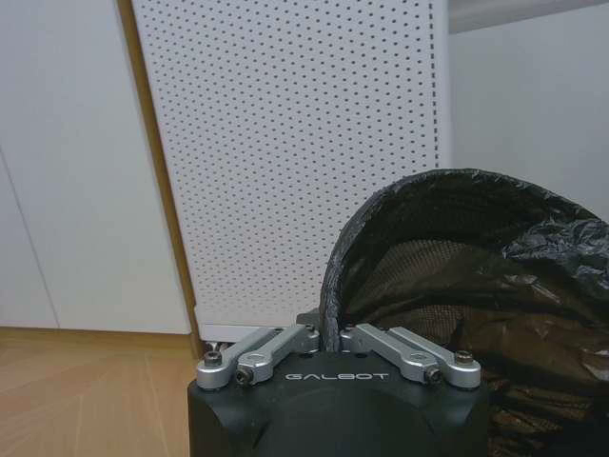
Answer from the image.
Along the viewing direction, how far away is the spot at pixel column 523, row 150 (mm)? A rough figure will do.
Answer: 993 millimetres
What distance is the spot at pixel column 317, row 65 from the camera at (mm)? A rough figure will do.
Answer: 630 millimetres
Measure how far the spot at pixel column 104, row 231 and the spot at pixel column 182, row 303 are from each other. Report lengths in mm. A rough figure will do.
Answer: 242 millimetres
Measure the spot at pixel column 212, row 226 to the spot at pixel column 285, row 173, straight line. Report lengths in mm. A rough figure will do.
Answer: 201 millimetres
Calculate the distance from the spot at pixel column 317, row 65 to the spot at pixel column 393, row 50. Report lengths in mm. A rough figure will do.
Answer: 126 millimetres
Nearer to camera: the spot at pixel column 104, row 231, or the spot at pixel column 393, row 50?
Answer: The spot at pixel column 393, row 50
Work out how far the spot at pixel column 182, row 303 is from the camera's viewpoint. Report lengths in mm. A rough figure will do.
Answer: 852 millimetres
